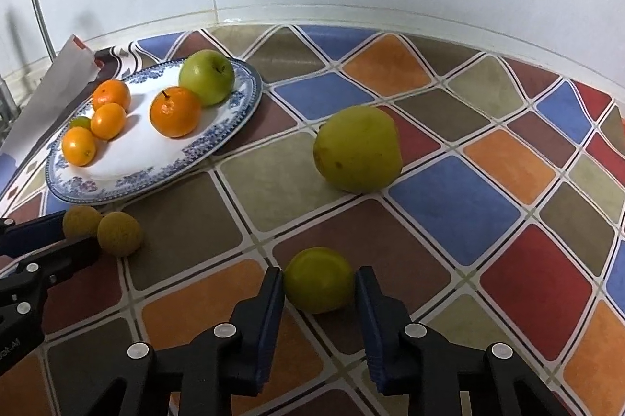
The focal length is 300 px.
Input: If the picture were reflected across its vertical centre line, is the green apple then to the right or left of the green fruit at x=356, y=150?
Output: right
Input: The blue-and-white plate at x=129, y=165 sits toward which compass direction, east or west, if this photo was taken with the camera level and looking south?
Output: east
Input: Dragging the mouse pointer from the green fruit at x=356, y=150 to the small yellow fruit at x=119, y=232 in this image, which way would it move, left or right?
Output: left
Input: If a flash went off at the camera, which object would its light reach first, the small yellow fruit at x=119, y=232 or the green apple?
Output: the small yellow fruit
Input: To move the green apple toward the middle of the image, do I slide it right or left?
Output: right
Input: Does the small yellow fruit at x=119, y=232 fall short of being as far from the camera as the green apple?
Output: yes
